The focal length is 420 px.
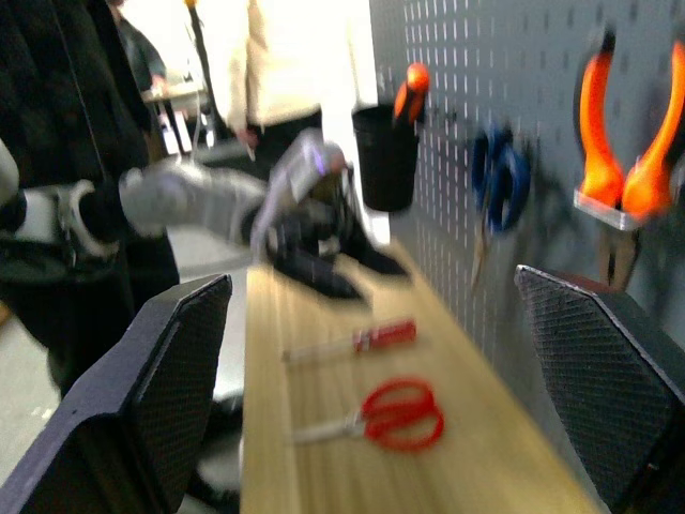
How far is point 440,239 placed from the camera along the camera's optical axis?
54.3 centimetres

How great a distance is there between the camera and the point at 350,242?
1.178 feet

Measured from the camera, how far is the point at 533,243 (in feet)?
1.071

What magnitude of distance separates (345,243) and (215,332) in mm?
271

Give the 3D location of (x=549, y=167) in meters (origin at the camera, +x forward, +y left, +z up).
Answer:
(0.288, -0.146, 0.060)

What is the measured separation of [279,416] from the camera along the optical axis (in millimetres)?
464

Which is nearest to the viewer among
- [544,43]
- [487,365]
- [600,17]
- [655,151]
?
[655,151]

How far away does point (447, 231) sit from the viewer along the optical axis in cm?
51.0

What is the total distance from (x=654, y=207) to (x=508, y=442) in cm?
27.4

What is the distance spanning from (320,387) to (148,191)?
0.283m

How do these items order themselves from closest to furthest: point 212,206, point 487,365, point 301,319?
point 212,206, point 487,365, point 301,319

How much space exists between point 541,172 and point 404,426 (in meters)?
0.271

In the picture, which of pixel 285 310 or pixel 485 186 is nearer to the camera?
pixel 485 186

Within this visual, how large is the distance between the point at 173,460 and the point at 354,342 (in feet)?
1.582

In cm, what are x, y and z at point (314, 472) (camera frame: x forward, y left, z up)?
(39.4, 2.1, -20.4)

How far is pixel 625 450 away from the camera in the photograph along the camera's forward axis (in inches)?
2.68

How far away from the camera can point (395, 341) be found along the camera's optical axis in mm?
531

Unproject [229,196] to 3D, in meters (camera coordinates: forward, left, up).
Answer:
(0.395, 0.099, 0.055)

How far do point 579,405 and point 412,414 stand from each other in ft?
1.226

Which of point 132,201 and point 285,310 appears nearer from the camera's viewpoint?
point 132,201

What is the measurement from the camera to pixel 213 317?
89 mm

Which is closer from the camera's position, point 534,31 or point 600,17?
point 600,17

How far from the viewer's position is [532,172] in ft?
1.003
